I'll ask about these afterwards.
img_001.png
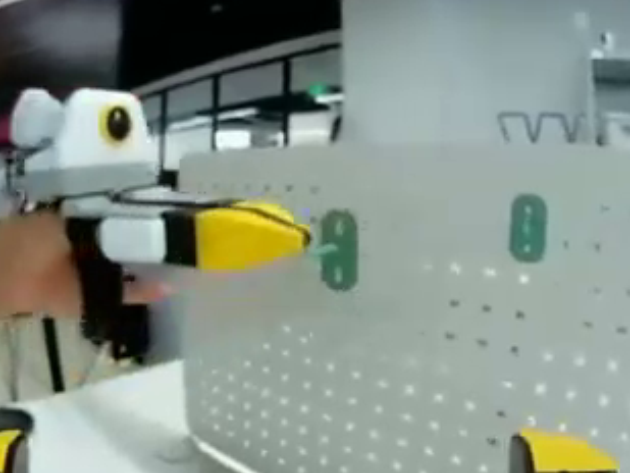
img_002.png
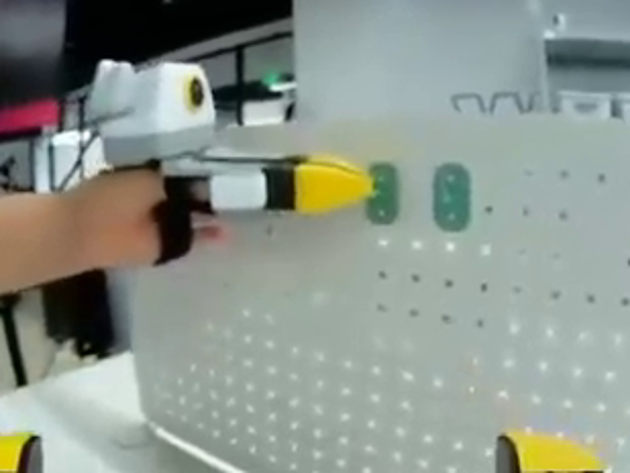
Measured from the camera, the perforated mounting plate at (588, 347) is 0.24m away.
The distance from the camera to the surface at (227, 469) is 0.44m.
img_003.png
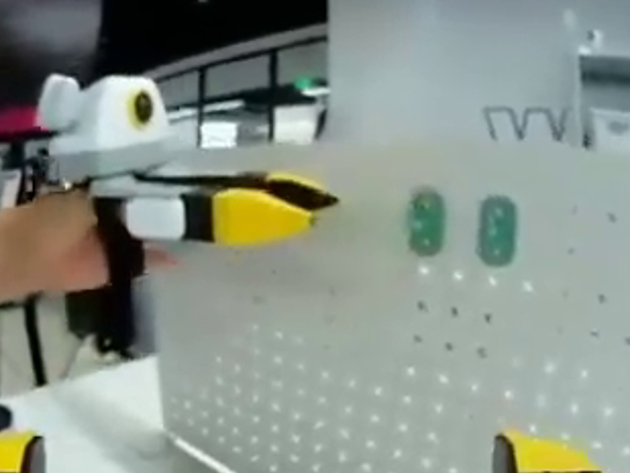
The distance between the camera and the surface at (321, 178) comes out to 0.34m.
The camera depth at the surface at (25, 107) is 0.64m.
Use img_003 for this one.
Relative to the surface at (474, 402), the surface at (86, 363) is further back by 2.00m.
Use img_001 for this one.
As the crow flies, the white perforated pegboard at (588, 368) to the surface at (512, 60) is 2.70m.
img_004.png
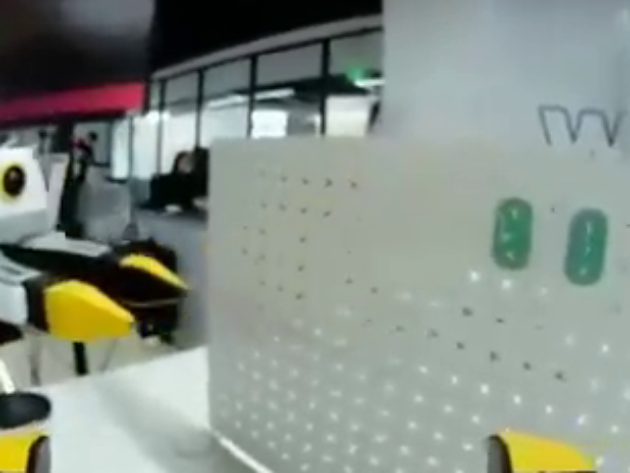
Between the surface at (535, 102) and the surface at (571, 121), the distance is 0.26m.
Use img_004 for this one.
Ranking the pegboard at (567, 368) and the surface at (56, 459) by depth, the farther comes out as the surface at (56, 459).
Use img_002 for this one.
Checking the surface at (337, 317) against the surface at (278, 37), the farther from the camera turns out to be the surface at (278, 37).
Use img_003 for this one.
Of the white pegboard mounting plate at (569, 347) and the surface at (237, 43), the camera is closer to the white pegboard mounting plate at (569, 347).
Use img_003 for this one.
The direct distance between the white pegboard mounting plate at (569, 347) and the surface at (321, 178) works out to 0.23m.
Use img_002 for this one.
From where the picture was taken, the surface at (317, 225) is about 0.34m away.
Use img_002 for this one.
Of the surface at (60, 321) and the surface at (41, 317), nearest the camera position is the surface at (60, 321).
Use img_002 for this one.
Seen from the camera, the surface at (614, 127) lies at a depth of 0.22m.
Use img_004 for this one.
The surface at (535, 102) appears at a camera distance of 2.36m.
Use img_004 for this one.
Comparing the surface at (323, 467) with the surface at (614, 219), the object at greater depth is the surface at (323, 467).
